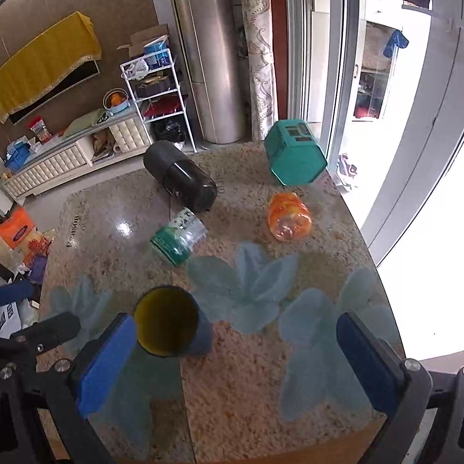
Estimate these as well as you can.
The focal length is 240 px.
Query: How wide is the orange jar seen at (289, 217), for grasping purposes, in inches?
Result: About 2.5in.
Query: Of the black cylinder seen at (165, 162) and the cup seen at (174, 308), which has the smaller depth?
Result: The cup.
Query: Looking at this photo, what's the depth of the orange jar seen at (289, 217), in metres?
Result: About 0.337m.
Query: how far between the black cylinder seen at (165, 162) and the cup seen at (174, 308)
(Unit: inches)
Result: About 10.8in.
